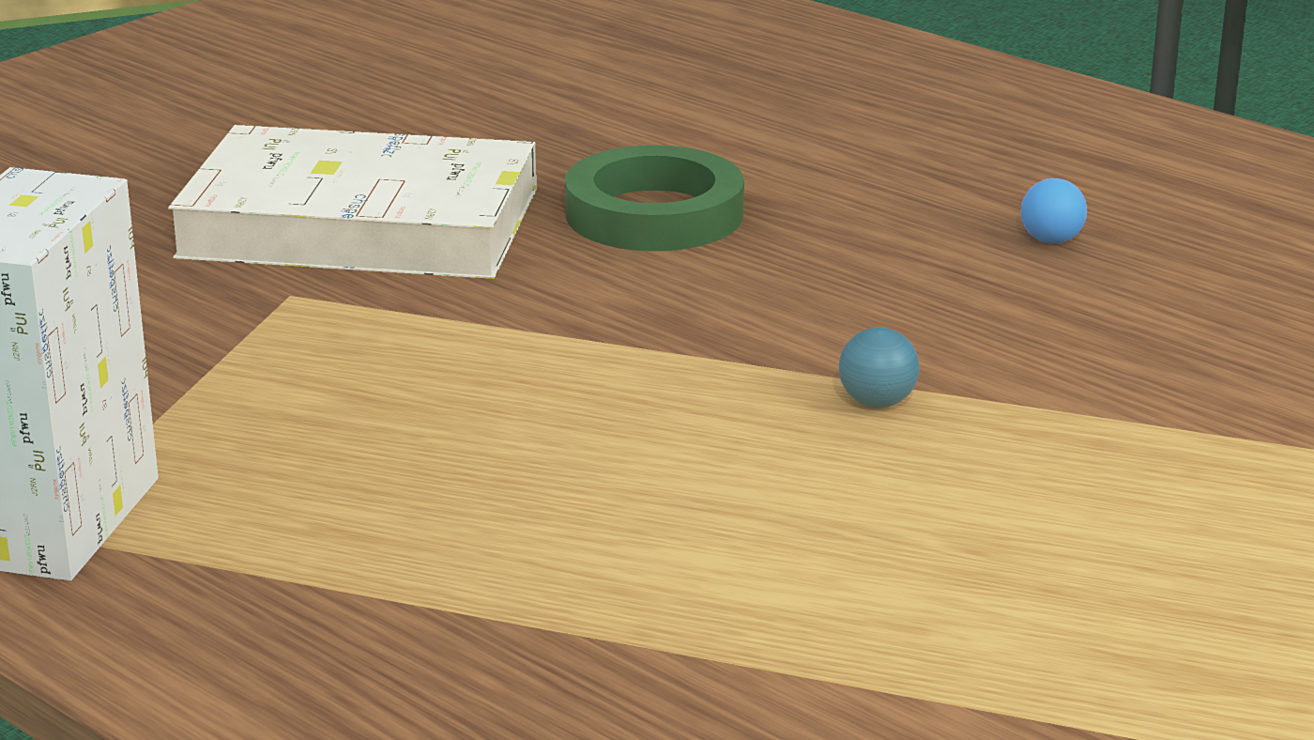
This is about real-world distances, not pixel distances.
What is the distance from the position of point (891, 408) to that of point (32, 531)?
45.1cm

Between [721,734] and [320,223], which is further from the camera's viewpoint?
[320,223]

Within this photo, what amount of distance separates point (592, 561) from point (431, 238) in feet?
1.11

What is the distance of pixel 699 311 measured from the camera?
4.629 feet

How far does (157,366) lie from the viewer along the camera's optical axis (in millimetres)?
1348

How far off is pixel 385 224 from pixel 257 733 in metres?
0.47

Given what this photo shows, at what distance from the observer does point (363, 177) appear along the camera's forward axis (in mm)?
1499

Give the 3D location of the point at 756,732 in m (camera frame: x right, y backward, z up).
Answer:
(0.042, -1.046, -0.155)

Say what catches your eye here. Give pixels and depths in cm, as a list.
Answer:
- box [68, 371]: 112.3 cm
- ball [878, 367]: 128.0 cm

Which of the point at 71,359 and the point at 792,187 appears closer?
the point at 71,359

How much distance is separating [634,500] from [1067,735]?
10.70 inches

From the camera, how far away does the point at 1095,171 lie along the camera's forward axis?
159.7cm

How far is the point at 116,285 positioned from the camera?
116.3 centimetres

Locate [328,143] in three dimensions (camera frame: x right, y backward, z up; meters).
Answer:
(-0.208, -1.549, 0.144)

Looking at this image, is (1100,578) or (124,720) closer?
(124,720)

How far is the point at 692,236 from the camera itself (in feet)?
4.87

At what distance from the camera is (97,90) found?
172.4cm

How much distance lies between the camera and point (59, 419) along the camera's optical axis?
111.9 centimetres
